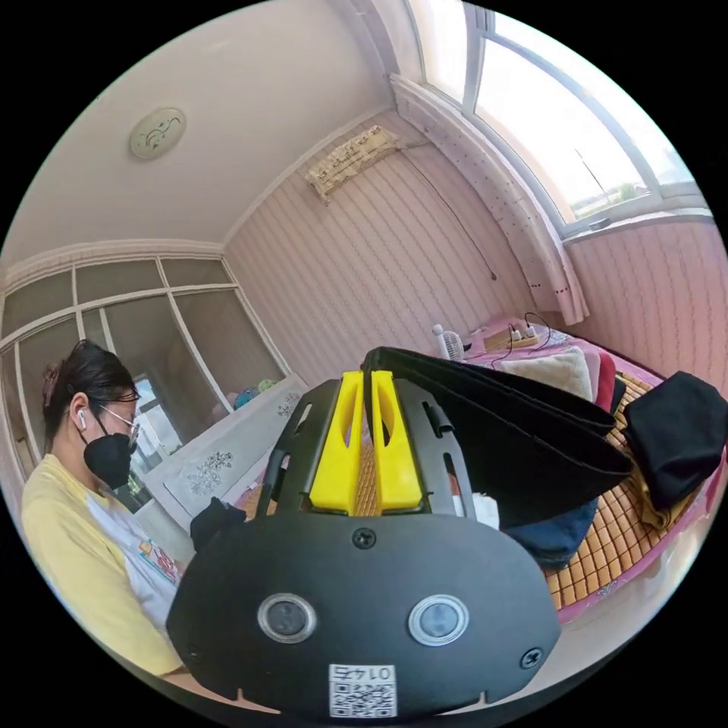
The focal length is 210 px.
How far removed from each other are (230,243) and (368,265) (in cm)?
193.7

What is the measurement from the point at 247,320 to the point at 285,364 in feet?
2.550

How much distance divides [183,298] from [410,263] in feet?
8.103

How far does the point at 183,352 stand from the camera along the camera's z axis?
164.9cm

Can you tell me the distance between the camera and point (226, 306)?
2279mm

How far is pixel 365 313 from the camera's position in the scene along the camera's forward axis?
2.151m

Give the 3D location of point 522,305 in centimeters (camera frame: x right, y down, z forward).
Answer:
(159.1, -65.3, 172.5)

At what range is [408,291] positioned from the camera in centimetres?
197.5

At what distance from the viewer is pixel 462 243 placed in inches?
66.28

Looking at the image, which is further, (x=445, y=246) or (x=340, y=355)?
(x=340, y=355)

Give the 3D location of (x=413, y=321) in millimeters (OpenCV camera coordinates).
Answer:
(497, -493, 2063)

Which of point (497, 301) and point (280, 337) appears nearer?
point (497, 301)

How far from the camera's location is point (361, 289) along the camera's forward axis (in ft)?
6.796

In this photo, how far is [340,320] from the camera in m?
2.239

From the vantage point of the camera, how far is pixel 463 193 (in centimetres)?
148.8

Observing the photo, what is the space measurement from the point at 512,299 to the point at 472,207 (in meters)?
0.986

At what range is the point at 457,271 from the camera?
1.793 m

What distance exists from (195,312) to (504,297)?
10.739 ft

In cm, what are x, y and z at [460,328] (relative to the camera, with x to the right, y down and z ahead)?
(96.3, -41.6, 197.2)

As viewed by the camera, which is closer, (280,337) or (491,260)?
(491,260)

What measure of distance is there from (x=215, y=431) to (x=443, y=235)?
269.0 cm
